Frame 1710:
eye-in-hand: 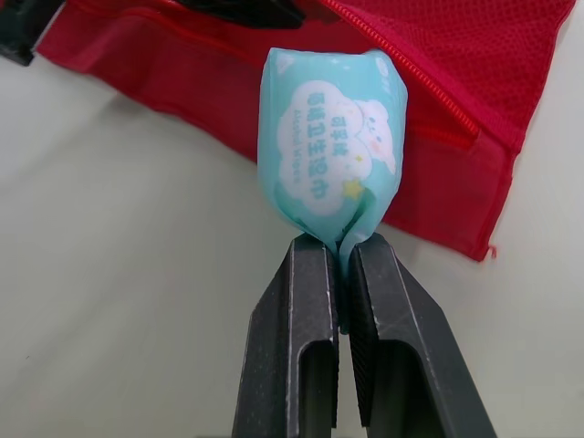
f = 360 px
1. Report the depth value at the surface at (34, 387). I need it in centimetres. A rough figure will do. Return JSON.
{"value_cm": 10}
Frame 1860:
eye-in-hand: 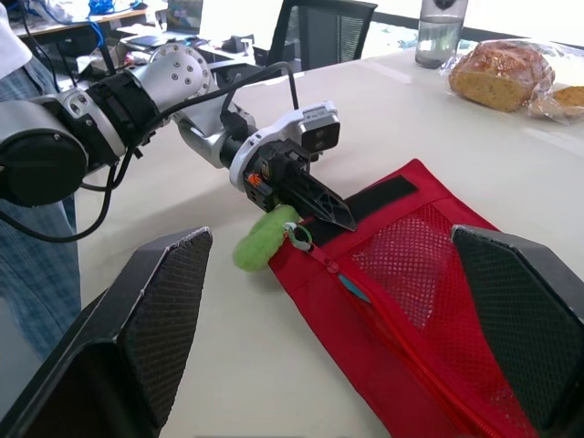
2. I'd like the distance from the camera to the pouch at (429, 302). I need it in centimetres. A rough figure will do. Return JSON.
{"value_cm": 25}
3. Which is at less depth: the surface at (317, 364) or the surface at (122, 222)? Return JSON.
{"value": "surface at (317, 364)"}
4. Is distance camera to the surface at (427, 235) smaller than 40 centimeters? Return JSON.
{"value": true}
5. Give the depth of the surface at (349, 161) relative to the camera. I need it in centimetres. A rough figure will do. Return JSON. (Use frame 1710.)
{"value_cm": 8}
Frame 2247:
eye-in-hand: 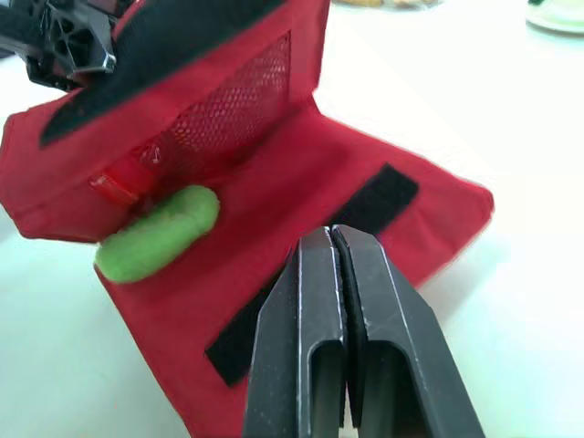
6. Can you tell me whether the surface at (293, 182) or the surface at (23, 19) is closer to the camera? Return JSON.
{"value": "surface at (23, 19)"}
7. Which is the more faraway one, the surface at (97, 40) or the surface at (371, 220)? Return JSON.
{"value": "surface at (371, 220)"}
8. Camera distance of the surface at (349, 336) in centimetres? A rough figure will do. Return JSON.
{"value_cm": 6}
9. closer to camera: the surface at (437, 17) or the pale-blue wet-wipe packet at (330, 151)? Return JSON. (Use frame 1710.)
{"value": "pale-blue wet-wipe packet at (330, 151)"}
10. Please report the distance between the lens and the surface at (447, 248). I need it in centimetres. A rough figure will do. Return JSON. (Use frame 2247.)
{"value_cm": 17}
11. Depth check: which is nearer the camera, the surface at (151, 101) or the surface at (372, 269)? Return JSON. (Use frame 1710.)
{"value": "surface at (372, 269)"}
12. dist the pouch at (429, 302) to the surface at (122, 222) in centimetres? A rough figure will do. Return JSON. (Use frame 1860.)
{"value_cm": 32}
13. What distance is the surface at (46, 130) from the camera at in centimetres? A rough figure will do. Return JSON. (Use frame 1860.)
{"value_cm": 25}
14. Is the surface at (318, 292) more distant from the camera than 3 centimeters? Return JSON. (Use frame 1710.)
{"value": true}
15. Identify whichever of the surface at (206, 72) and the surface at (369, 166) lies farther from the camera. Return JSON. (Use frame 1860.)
{"value": "surface at (369, 166)"}
